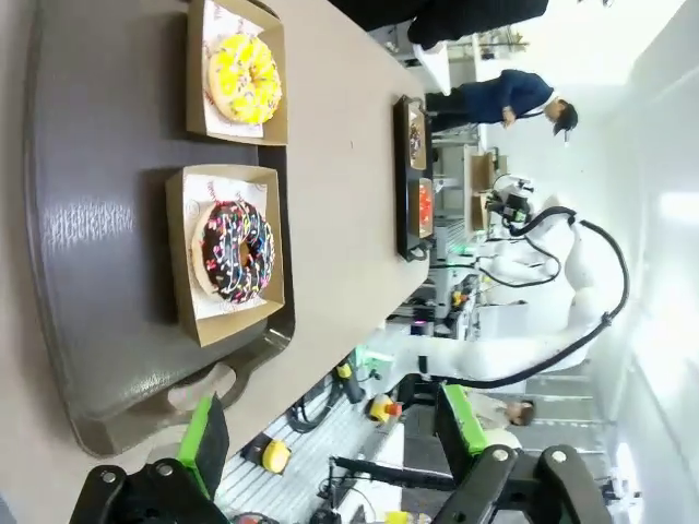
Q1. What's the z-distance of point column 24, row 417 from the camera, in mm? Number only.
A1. 186

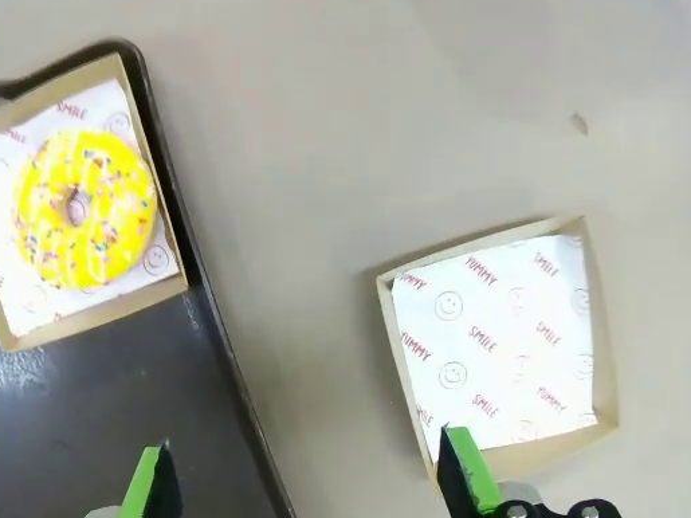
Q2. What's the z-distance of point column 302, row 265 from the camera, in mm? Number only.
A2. 287

